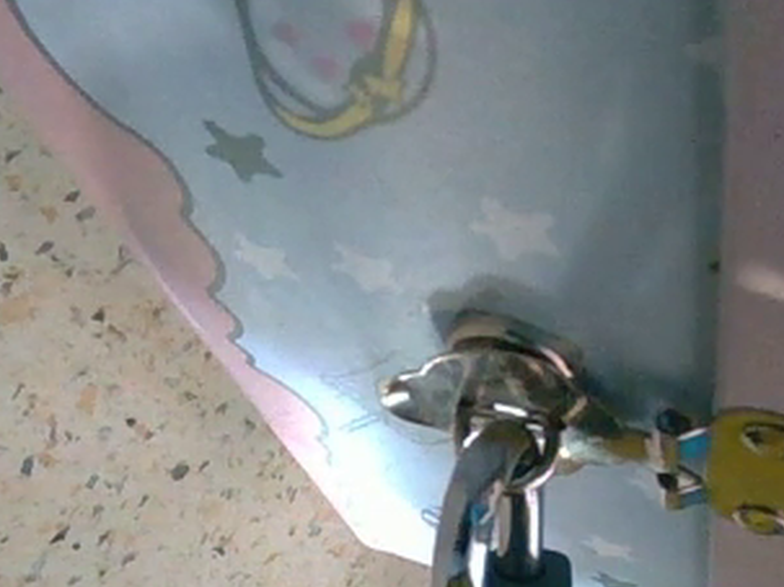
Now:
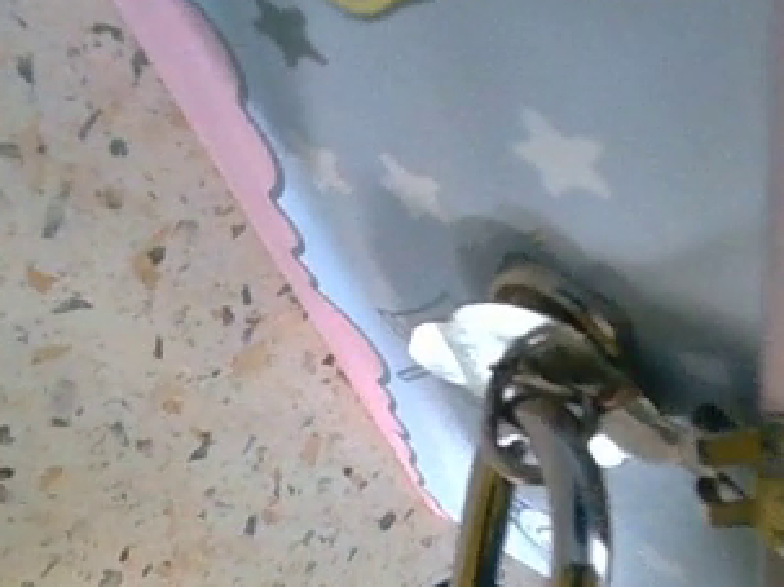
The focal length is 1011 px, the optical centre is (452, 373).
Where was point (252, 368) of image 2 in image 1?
[15, 319]
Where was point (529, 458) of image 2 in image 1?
moved
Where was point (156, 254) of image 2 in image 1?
out of view
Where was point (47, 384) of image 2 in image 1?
out of view
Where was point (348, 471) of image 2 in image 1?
[130, 422]
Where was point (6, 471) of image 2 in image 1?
out of view
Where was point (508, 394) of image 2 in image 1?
moved
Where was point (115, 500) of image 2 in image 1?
out of view
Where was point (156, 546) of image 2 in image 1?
out of view
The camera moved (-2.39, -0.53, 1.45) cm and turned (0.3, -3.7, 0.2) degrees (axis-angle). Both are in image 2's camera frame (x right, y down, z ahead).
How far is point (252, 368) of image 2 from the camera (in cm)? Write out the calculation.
In image 1: (15, 319)
Lens distortion: small
With the camera's turn undone = (15, 319) rotated by (-0.3, 3.7, -0.2) degrees = (90, 327)
Disparity in x = 90 - 252 = -162 px
Pixels from centre = 90 - 452 = -362 px
Depth = (focal length · move right - pixels from centre · move ahead) / disparity = (1011 · (-2.39) - (-362) · 1.45) / (-162) = (-2416.29 - (-524.9)) / (-162) = -1891.39 / (-162) = 11.7 cm
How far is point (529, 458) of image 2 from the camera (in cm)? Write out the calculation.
In image 1: it moved, so can't triangulate
Estimated depth ≈ 8.5 cm
